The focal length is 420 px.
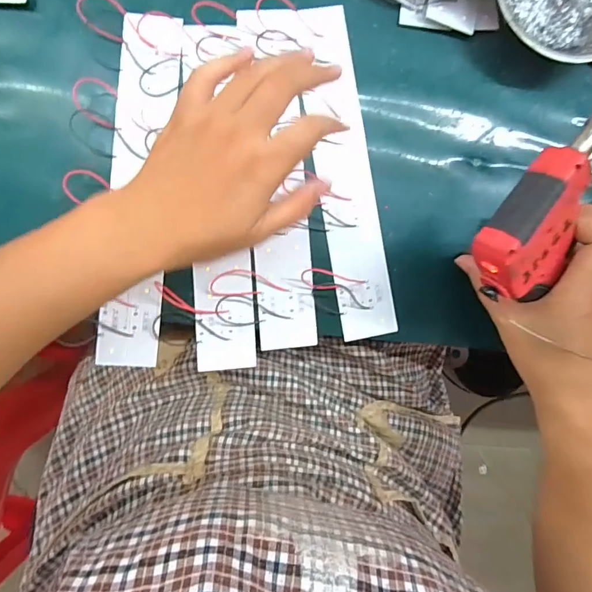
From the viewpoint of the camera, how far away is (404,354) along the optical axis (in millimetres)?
420

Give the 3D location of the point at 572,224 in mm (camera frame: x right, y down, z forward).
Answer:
(175, -46, 251)

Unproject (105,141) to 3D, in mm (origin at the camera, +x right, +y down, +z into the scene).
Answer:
(-150, -124, 325)

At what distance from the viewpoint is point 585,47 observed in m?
0.33

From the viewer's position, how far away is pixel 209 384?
1.313 ft

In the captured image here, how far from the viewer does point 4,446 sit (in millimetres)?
656

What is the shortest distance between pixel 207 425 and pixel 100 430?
107 mm

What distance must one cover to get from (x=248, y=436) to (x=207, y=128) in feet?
0.75

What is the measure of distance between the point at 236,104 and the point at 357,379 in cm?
27.2

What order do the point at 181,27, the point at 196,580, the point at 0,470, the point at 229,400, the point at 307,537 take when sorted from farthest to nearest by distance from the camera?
the point at 0,470 > the point at 229,400 > the point at 181,27 > the point at 307,537 > the point at 196,580

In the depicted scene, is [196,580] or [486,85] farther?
[486,85]

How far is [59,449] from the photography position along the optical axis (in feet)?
1.45

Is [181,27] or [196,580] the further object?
[181,27]

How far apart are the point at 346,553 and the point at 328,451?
5.18 inches

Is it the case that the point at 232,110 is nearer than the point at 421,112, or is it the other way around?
the point at 232,110

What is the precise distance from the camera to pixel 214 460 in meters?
0.33

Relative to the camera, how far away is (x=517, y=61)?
34.0cm

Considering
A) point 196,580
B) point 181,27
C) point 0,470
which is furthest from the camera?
point 0,470

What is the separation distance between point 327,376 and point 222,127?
0.25 meters

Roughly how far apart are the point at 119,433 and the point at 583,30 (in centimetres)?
54.9

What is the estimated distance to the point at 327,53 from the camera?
327 millimetres

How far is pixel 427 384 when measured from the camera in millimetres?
455

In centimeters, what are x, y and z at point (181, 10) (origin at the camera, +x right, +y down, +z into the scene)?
(-9.4, -23.4, 32.0)
